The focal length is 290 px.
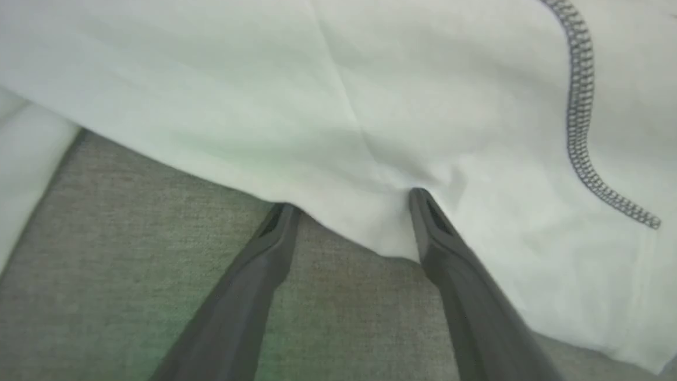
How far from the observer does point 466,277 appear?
7.4 cm

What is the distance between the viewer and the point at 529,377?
0.053 meters

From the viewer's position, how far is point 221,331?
61mm

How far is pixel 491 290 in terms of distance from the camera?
0.069 meters
